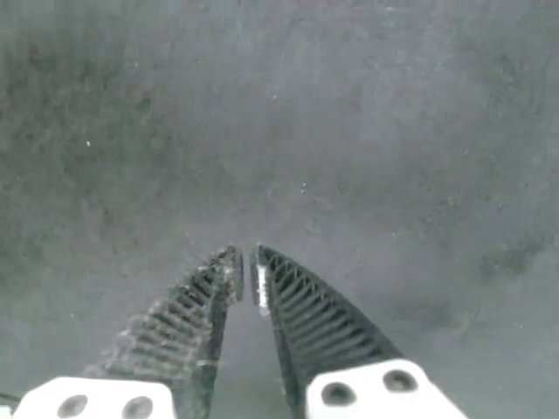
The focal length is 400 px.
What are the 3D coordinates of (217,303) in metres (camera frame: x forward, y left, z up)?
(0.106, 0.015, -0.027)

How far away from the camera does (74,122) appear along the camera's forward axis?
6.32 inches

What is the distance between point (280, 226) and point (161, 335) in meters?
0.099

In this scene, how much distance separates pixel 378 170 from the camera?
180mm

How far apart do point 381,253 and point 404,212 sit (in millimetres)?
23

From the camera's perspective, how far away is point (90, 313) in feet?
0.609

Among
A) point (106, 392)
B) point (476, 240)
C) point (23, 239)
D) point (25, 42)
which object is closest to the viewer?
point (106, 392)

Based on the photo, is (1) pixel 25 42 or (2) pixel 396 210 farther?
(2) pixel 396 210

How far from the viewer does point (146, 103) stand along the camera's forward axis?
0.529 feet

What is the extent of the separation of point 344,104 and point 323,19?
3.5 centimetres

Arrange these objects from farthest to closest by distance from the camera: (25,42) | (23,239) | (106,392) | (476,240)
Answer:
1. (476,240)
2. (23,239)
3. (25,42)
4. (106,392)

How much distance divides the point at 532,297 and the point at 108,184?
218mm

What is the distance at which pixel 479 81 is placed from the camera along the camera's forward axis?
17.4 centimetres

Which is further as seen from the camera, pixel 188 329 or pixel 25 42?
pixel 25 42

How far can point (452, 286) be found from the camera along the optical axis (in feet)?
0.666

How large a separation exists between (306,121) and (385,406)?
122 mm

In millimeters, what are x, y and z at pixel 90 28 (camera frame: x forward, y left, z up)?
(152, 70, 67)

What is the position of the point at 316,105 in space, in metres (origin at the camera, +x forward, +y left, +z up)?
(0.169, -0.018, 0.042)

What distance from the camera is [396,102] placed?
172 millimetres

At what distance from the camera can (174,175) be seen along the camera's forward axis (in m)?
0.171

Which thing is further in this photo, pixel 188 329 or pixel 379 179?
pixel 379 179

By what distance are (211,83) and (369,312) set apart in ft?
0.439

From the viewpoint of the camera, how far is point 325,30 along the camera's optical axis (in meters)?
0.161
